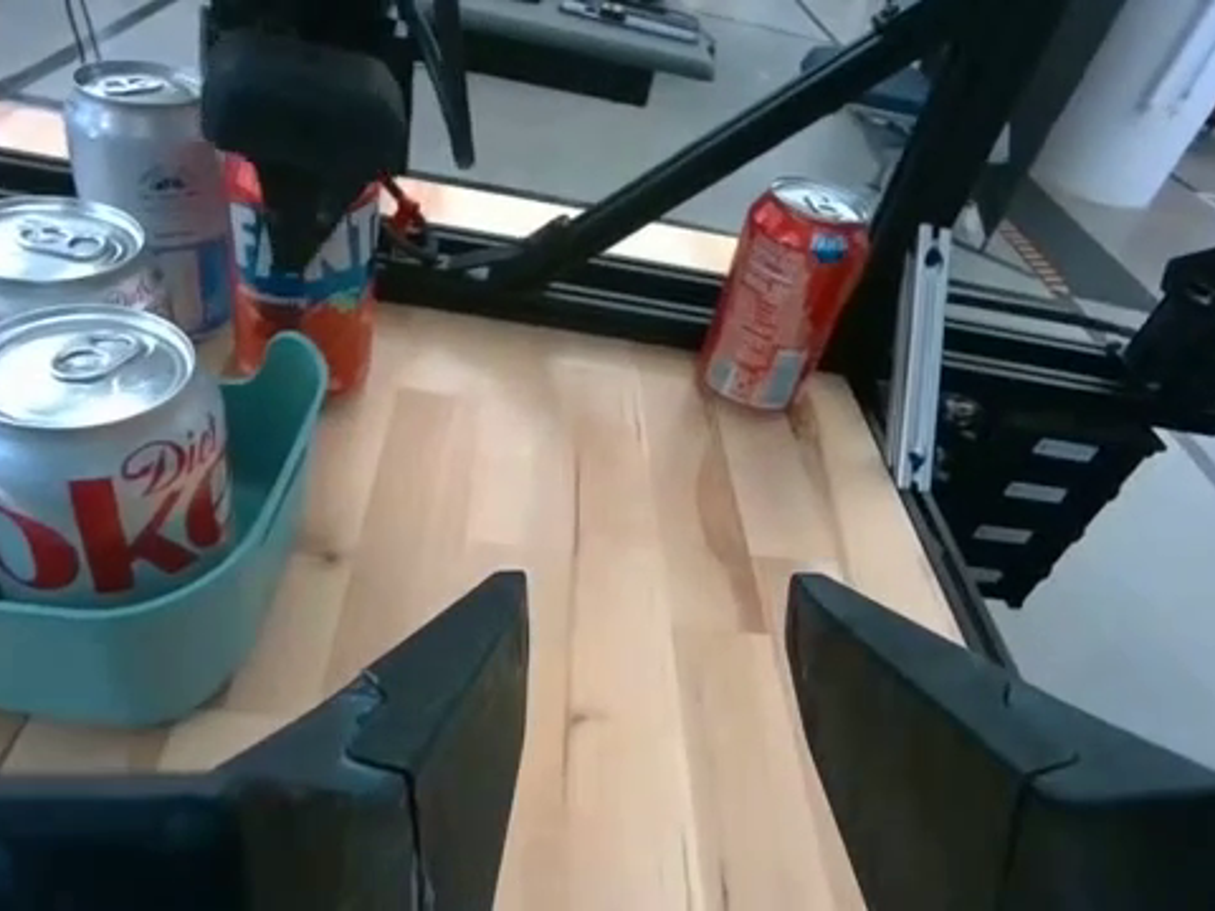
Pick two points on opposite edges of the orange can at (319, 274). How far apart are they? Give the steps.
Physical span ≈ 6.0 cm
Endpoints: (236, 274), (373, 274)
Span in the image = 373 - 236 = 137 px
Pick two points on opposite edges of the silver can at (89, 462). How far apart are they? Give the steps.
Physical span ≈ 8.2 cm
Endpoints: (76, 306), (101, 606)
Span in the image = sqrt((101 - 76)^2 + (606 - 306)^2) = 301 px
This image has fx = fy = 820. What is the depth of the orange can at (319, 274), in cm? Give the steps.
Distance = focal length * physical span / span in the image = 820 * 6.0 / 137 = 35.9 cm
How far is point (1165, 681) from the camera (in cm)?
159.9
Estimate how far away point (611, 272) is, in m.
0.532
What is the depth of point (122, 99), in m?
0.339
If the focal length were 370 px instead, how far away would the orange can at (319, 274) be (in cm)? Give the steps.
Distance = focal length * physical span / span in the image = 370 * 6.0 / 137 = 16.2 cm
